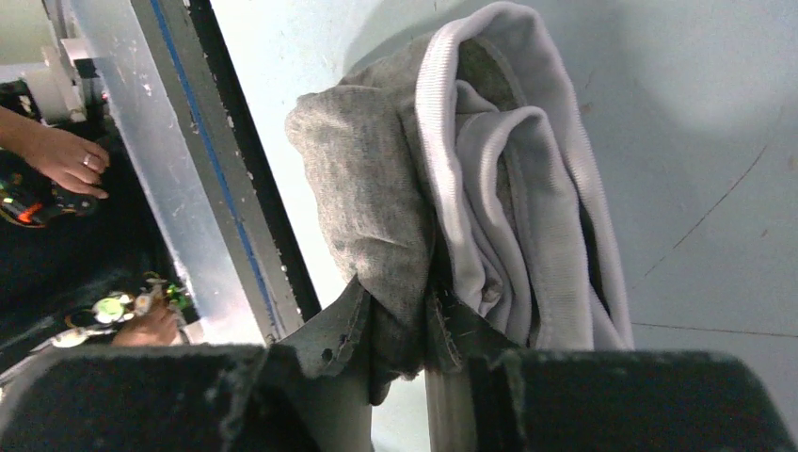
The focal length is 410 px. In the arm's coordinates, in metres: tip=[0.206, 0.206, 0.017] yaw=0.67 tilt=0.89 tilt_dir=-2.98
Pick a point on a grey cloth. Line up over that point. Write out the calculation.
Grey cloth: at (461, 151)
Where the gripper would land: (424, 261)
Gap right in the image ≈ 0.031 m
Gap up in the image ≈ 0.056 m
Image right, in the arm's axes = (cos(yaw), sin(yaw)) = (cos(0.67), sin(0.67)) = (0.784, 0.621)
Image up, in the arm's axes = (-sin(yaw), cos(yaw)) = (-0.621, 0.784)
Move = gap right × image right + gap up × image up = 0.031 × (0.784, 0.621) + 0.056 × (-0.621, 0.784) = (-0.010, 0.063) m
New position = tip + move = (0.206, 0.206) + (-0.010, 0.063) = (0.196, 0.269) m
Distance to move = √((-0.010)² + 0.063²) = 0.064 m
Already lined up (within 0.02 m)? 0.064 ≥ 0.02, so no
